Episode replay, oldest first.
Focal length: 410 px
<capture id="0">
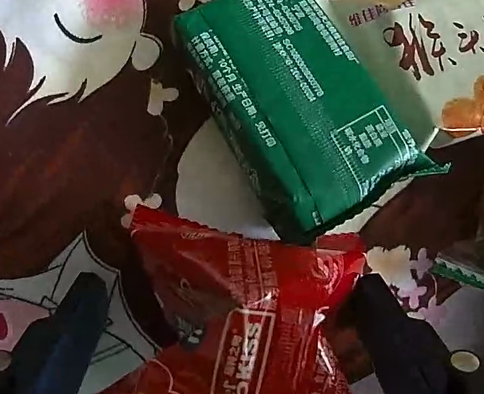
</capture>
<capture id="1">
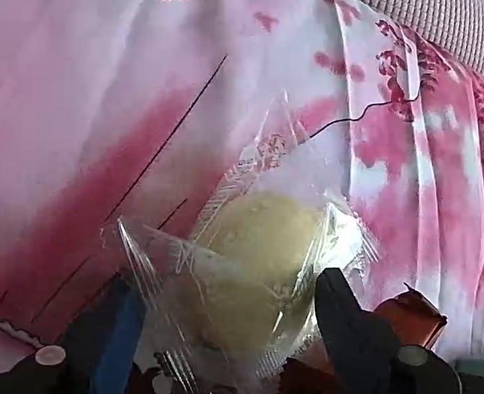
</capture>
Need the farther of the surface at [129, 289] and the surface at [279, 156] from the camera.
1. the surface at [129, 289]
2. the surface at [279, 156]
2
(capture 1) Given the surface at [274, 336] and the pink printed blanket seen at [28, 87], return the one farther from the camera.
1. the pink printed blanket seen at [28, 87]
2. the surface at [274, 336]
1
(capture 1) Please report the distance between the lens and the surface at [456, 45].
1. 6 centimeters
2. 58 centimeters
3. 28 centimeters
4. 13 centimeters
3
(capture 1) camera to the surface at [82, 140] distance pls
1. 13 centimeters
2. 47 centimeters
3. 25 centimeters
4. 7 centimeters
1
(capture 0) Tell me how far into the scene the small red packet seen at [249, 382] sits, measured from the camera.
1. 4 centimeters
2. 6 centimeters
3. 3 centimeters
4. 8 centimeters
4
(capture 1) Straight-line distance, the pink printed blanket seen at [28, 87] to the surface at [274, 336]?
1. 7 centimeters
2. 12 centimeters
2
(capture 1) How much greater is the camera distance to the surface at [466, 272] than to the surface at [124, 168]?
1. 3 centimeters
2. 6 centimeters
2
